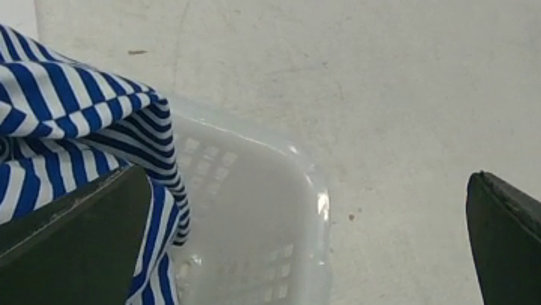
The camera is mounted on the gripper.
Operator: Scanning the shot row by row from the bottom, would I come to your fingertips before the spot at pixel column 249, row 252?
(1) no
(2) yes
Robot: (1) no
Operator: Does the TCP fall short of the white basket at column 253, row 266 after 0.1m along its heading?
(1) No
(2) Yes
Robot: (1) No
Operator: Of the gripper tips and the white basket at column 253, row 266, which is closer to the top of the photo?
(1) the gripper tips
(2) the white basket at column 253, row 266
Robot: (1) the gripper tips
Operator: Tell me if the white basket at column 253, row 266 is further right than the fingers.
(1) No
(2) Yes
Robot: (1) No
